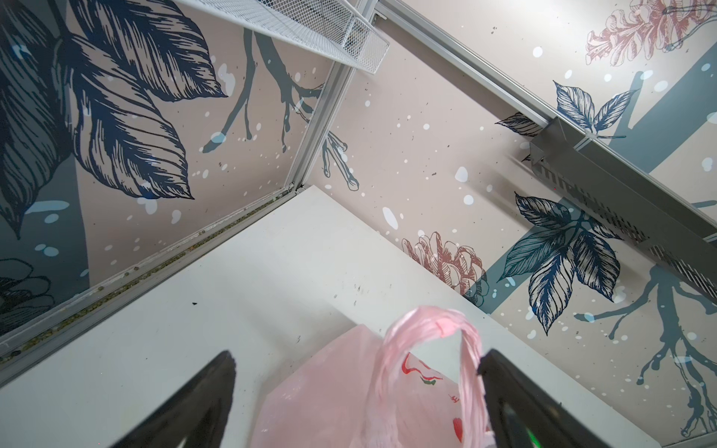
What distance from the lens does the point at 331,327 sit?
16.08 inches

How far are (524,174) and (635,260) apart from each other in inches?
11.83

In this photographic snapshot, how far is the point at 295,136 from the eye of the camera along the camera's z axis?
23.33 inches

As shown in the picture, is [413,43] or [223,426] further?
[413,43]

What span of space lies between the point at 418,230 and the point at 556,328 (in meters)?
0.432

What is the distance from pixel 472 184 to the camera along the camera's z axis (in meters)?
0.597

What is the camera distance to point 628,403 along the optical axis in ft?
2.169

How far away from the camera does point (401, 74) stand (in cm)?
55.4

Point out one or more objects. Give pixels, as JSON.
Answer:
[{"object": "plastic bag", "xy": [329, 400]}]

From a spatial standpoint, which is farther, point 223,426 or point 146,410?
point 146,410

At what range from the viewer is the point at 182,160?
0.341 metres

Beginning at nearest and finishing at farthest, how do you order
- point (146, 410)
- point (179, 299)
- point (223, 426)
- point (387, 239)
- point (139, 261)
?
point (223, 426) < point (146, 410) < point (179, 299) < point (139, 261) < point (387, 239)

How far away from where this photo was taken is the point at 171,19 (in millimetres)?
237

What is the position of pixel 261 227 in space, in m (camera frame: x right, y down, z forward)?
(-0.185, 0.016, 0.486)

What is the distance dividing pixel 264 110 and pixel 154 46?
20.4cm

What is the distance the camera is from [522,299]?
657mm

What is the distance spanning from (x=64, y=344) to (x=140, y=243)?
14.2 centimetres

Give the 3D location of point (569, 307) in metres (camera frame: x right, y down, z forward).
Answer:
(0.534, 0.208, 0.629)
